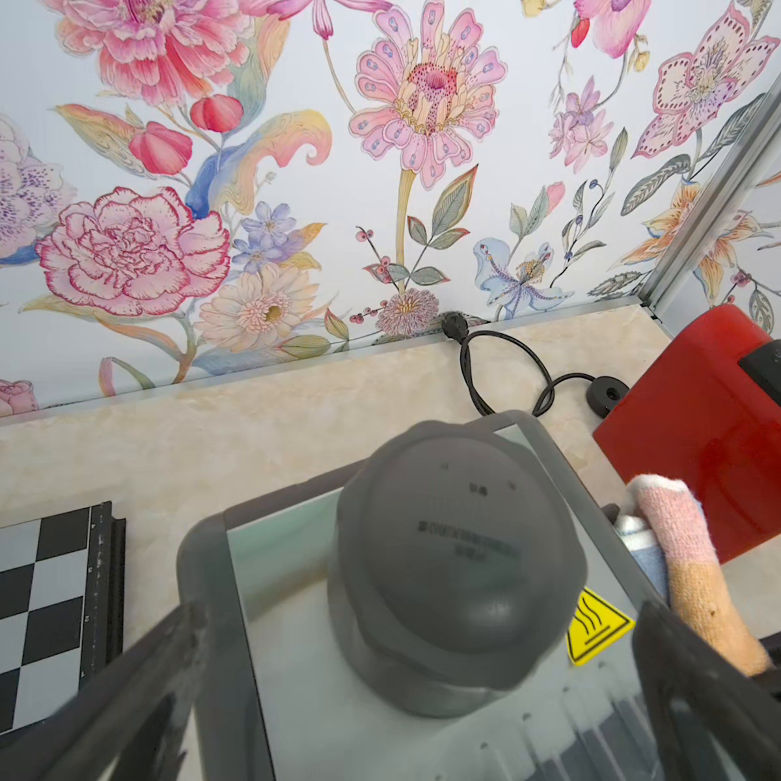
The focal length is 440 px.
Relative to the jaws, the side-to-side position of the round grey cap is 0.3 inches right.
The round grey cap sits 4.3 inches from the camera.
